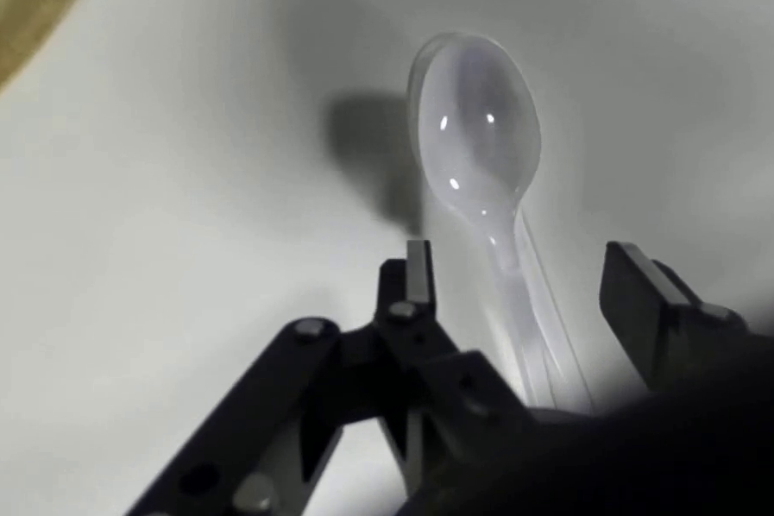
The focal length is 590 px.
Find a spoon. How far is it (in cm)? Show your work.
Location: (475, 120)
Endpoints: (457, 34), (518, 365)
Span in the image = sqrt((518 - 457)^2 + (365 - 34)^2) = 337 px
Actual span: about 10.9 cm
Depth = focal length * actual span / span in the image = 590 * 10.9 / 337 = 19.1 cm
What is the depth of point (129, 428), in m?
0.176
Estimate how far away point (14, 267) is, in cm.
16.9
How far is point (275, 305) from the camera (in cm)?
18.2
